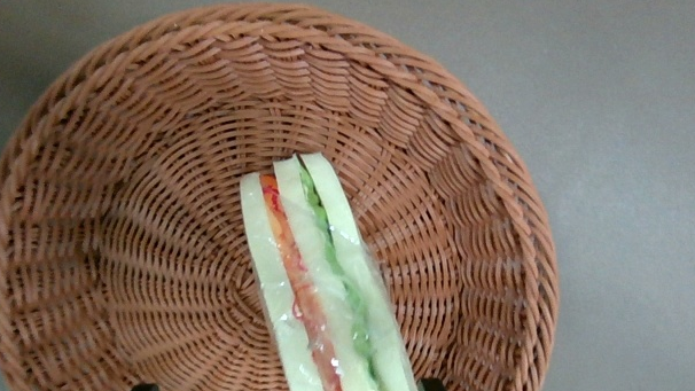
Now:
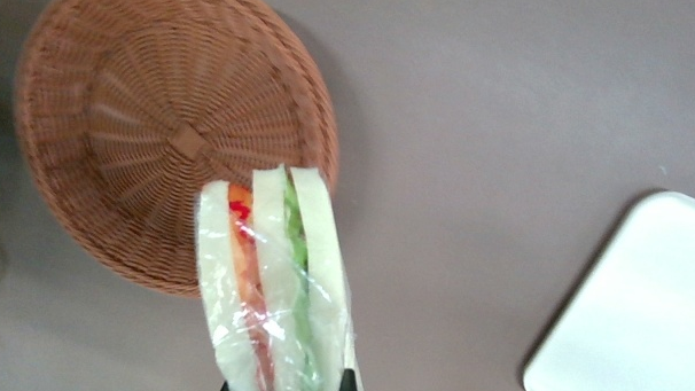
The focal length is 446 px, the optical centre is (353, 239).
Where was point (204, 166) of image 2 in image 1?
hidden
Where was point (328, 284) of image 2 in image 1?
moved
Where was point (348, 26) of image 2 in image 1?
[563, 152]
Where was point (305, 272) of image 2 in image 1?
moved
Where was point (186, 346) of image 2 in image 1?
out of view
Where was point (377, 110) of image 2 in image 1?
[581, 280]
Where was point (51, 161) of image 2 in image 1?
[27, 298]
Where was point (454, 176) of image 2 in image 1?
[678, 390]
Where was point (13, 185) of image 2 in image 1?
out of view
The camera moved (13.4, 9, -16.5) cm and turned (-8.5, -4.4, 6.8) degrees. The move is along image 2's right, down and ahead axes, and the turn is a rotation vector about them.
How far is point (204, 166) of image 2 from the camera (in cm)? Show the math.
In image 1: hidden, so can't triangulate
Estimated depth ≈ 43.8 cm
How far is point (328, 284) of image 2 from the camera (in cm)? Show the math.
In image 1: it moved, so can't triangulate
Estimated depth ≈ 13.4 cm
